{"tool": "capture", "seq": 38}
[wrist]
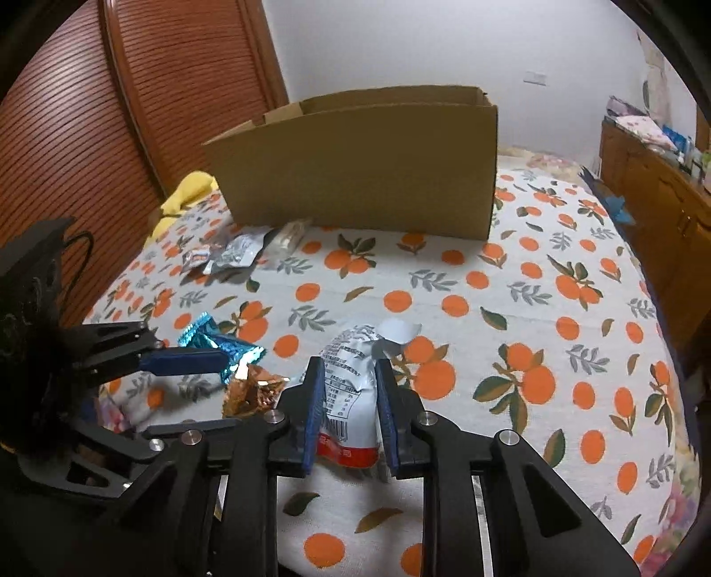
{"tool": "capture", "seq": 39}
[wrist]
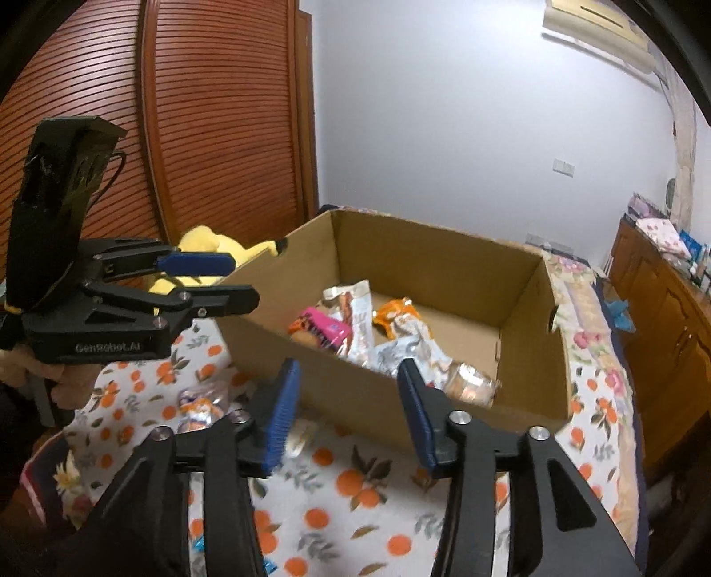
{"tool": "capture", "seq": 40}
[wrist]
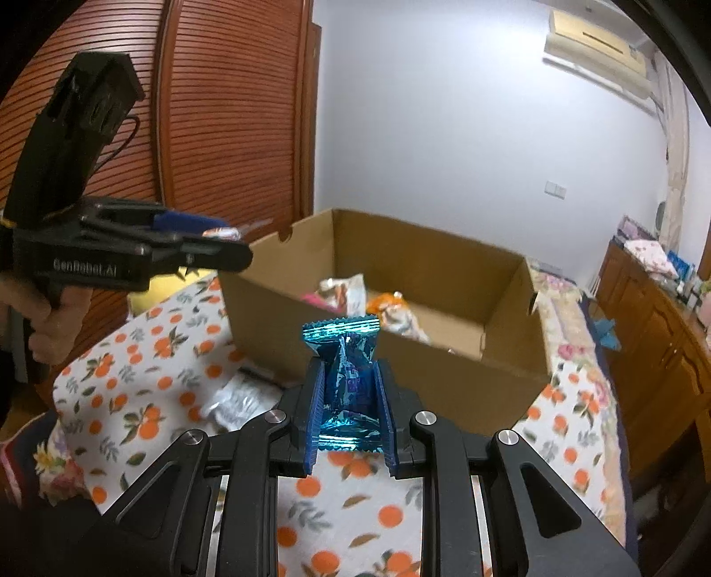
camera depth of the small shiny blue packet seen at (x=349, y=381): 112 mm
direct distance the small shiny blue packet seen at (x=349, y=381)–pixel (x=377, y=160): 2184 mm
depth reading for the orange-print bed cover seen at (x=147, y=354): 287 mm
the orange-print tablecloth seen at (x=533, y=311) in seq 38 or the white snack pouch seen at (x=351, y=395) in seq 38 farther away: the orange-print tablecloth
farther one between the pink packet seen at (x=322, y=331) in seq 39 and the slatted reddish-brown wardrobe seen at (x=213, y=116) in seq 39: the slatted reddish-brown wardrobe
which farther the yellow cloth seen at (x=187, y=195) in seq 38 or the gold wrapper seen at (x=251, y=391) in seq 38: the yellow cloth
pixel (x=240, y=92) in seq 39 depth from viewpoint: 747 mm
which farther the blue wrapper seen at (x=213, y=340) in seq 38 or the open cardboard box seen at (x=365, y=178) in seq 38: the open cardboard box
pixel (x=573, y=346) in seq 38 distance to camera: 136 mm
